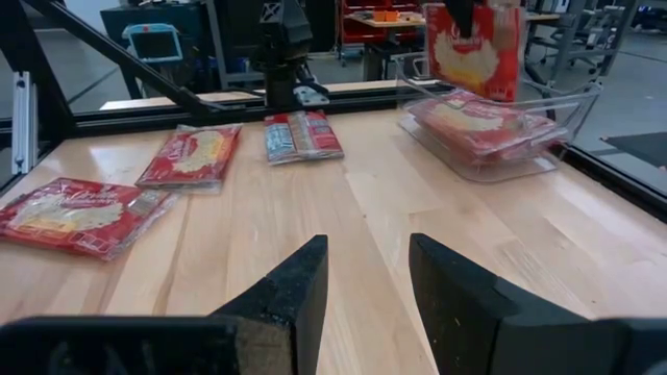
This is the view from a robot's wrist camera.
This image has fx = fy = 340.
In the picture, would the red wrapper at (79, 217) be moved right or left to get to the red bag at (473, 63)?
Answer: right
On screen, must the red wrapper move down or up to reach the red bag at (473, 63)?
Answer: up
